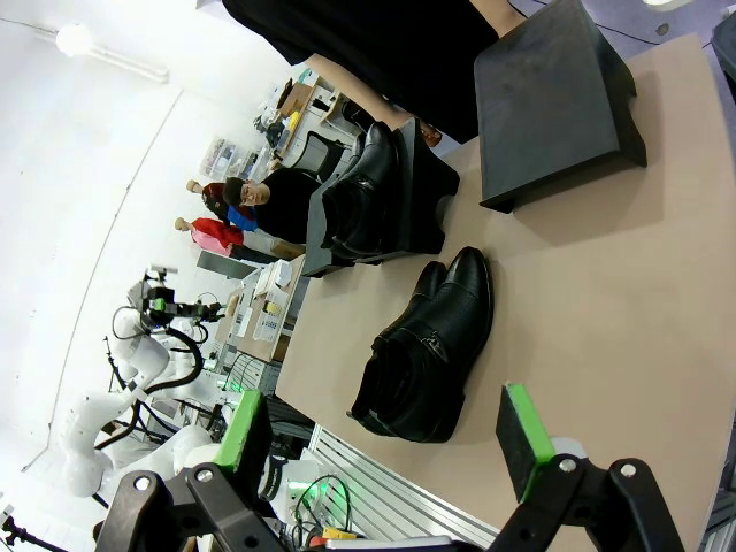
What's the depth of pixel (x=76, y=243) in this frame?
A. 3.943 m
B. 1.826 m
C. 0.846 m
A
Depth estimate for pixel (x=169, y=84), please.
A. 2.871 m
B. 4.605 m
B
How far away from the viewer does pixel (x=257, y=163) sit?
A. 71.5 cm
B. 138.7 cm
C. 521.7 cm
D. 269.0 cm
C
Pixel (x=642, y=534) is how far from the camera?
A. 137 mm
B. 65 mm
B
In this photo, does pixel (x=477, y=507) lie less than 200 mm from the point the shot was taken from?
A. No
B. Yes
A
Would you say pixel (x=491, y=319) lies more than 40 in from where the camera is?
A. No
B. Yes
A
